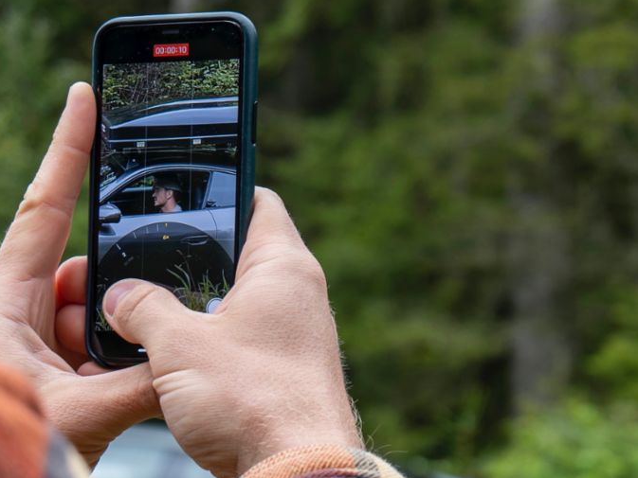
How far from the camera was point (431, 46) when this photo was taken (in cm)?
1460

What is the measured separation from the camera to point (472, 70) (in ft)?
45.8

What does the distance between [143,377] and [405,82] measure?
1342 cm

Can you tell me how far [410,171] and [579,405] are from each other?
594cm

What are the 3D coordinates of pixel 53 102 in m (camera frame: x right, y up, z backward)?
(-3.01, 1.55, -12.62)

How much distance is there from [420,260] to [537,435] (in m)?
7.27

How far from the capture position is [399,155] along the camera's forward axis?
13870 millimetres

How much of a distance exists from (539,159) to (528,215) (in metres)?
0.68

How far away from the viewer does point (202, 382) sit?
1263 mm

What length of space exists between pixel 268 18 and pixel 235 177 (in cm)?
1411

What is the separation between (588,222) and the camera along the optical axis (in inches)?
544

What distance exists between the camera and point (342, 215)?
14395 mm

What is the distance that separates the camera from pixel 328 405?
4.01ft

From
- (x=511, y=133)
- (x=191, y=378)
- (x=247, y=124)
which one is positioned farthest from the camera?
(x=511, y=133)

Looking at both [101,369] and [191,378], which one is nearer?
[191,378]

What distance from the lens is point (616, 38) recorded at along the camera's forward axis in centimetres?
1217

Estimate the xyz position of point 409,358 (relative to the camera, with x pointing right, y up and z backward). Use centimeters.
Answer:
(111, -147, -1375)

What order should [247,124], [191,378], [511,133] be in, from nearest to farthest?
[191,378] < [247,124] < [511,133]

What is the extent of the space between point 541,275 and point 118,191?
12393 millimetres

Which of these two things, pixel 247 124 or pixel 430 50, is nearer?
pixel 247 124

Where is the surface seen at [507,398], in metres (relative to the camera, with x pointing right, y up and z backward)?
(2.58, -2.18, -15.28)

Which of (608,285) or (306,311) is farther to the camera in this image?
(608,285)

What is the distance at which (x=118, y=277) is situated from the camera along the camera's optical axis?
5.22 feet
